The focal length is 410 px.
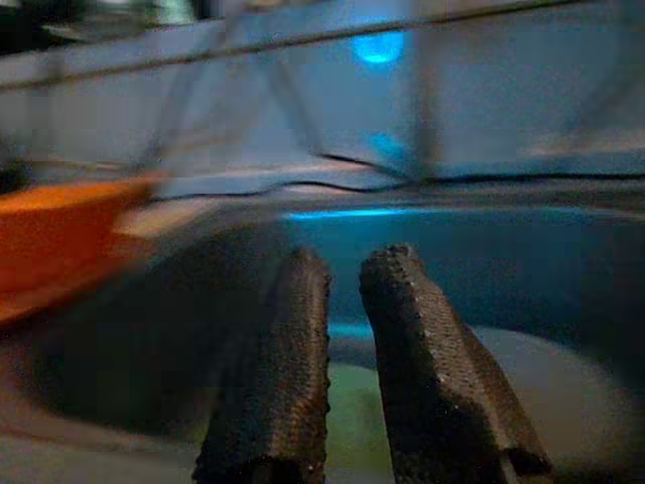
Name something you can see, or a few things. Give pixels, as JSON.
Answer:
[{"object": "grey dish", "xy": [565, 394]}]

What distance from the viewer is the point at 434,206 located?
449 mm

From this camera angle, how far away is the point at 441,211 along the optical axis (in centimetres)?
44.3

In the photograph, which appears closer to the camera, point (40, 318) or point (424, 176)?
point (40, 318)

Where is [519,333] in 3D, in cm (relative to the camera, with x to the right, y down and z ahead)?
(21.6, 10.5, 43.5)

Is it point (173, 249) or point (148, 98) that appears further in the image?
point (148, 98)

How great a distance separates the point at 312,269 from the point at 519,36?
1.542 feet

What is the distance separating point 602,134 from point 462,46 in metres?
0.189

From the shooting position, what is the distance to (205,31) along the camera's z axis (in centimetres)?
51.6

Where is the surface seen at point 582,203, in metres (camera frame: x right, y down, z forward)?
(0.264, -0.034, 0.403)

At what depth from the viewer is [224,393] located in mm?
63

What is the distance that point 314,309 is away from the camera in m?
0.074

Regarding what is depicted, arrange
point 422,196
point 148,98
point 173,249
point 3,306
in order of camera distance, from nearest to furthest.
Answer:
point 3,306 → point 173,249 → point 422,196 → point 148,98

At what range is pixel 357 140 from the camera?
0.532 m

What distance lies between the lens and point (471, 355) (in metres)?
0.065

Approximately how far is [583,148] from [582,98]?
0.187ft

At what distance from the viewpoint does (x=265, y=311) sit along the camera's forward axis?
2.99 inches

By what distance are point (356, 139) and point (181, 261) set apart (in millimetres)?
271
